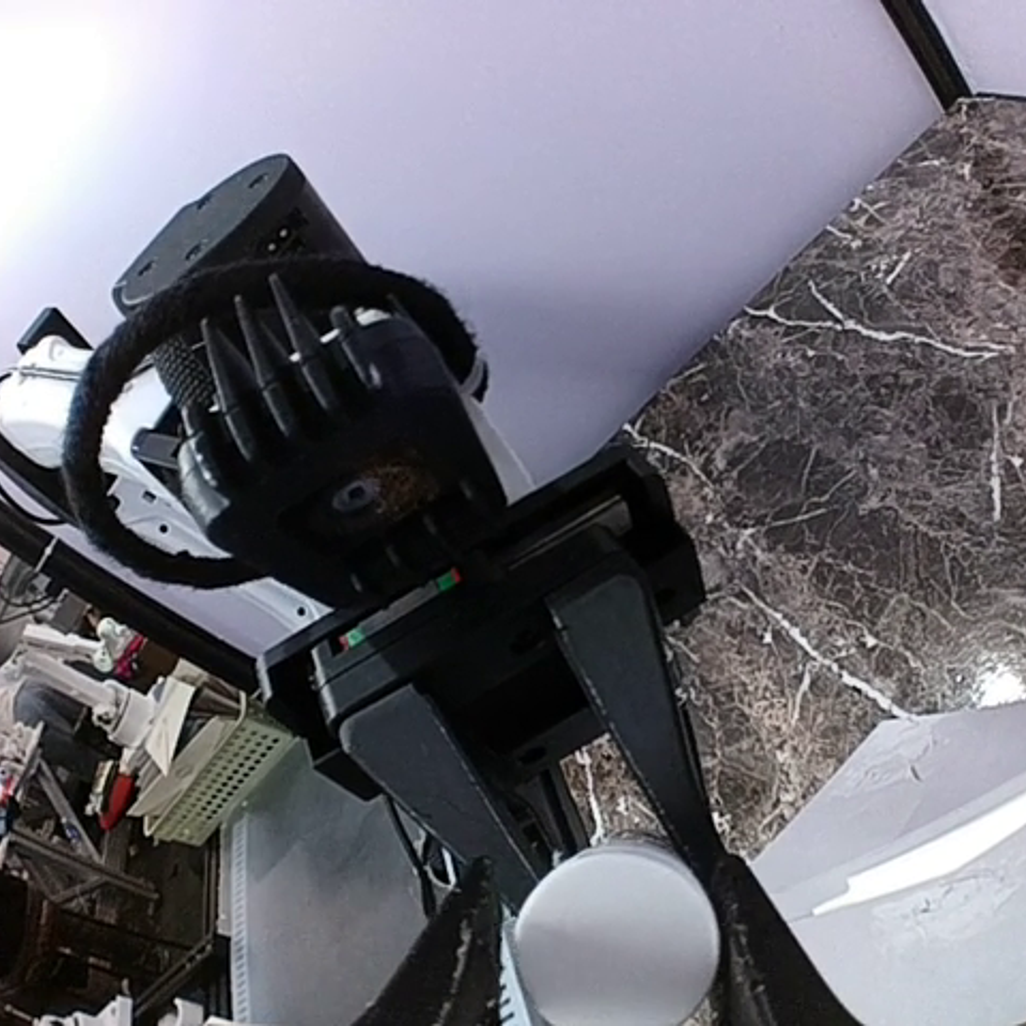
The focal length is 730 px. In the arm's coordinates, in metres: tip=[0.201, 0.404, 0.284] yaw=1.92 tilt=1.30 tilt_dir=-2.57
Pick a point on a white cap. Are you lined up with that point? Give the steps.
White cap: at (618, 941)
Spot straight below the gripper: (991, 974)
Offset right in the picture ≈ 0.011 m, after correcting for the viewing angle (in raw pixels, the point is left of the landing spot)
Offset up in the picture ≈ -0.010 m, after correcting for the viewing angle (in raw pixels, the point is above the landing spot)
Picture right, in the arm's axes = (cos(yaw), sin(yaw)) = (cos(1.92), sin(1.92)) = (-0.342, 0.940)
Picture up, in the arm's axes = (-sin(yaw), cos(yaw)) = (-0.940, -0.342)
Move = offset right · picture right + offset up · picture up = 0.011 · (-0.342, 0.940) + (-0.010) · (-0.940, -0.342) = (0.006, 0.014) m
New position = tip + move = (0.201, 0.404) + (0.006, 0.014) = (0.207, 0.418) m
Length of the move = √(0.006² + 0.014²) = 0.015 m
Lined up (within 0.02 m)? 0.015 < 0.02, so yes
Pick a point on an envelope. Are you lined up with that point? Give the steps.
Envelope: at (999, 860)
Spot straight below the gripper: (991, 974)
Offset right in the picture ≈ 0.015 m
Offset up in the picture ≈ 0.051 m
Picture right, in the arm's axes = (cos(yaw), sin(yaw)) = (cos(1.92), sin(1.92)) = (-0.342, 0.940)
Picture up, in the arm's axes = (-sin(yaw), cos(yaw)) = (-0.940, -0.342)
Move = offset right · picture right + offset up · picture up = 0.015 · (-0.342, 0.940) + 0.051 · (-0.940, -0.342) = (-0.053, -0.003) m
New position = tip + move = (0.201, 0.404) + (-0.053, -0.003) = (0.148, 0.401) m
Length of the move = √((-0.053)² + (-0.003)²) = 0.053 m
Lined up (within 0.02 m)? 0.053 ≥ 0.02, so no
